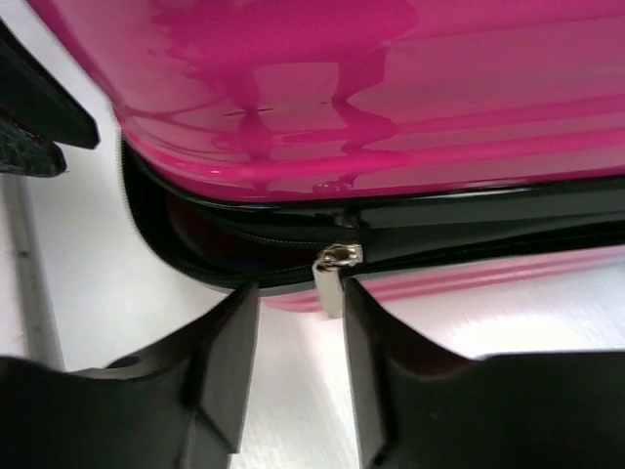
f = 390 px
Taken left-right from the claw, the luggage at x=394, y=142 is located 25 mm to the right.
